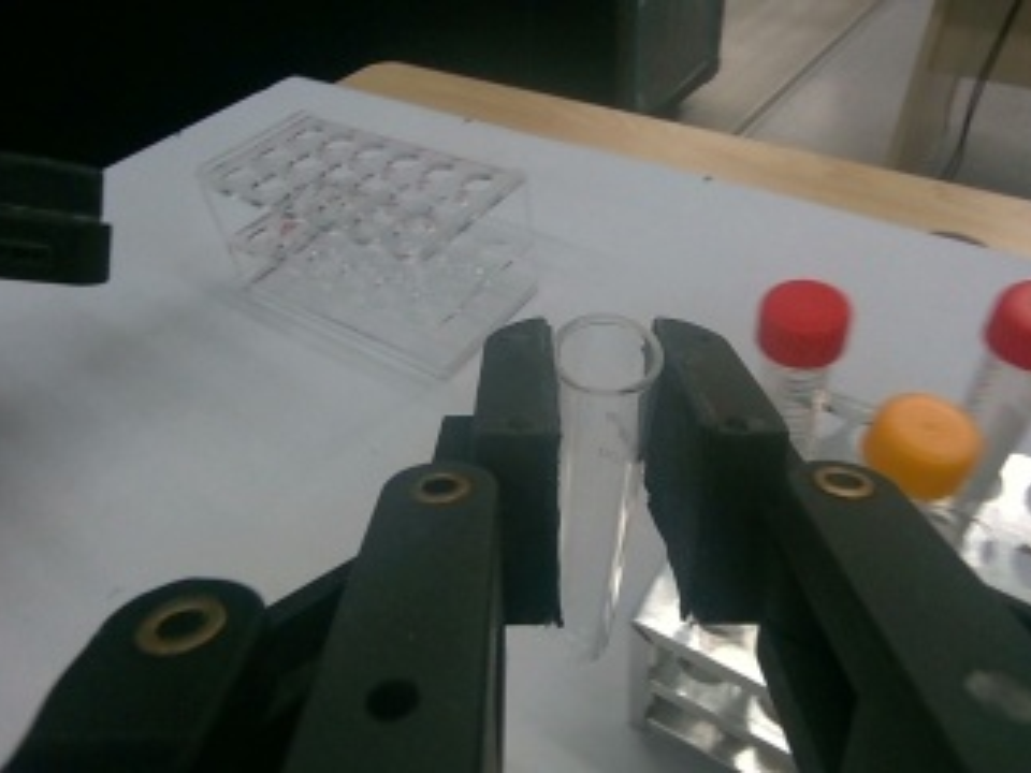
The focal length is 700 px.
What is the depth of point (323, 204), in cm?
33.4
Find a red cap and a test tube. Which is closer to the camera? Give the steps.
Red cap: pixel (803, 307), depth ≈ 16.1 cm
Test tube: pixel (610, 359), depth ≈ 10.3 cm
Depths: 10.3 < 16.1
Closer to the camera: test tube
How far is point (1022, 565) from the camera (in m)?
0.176
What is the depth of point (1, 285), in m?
0.422
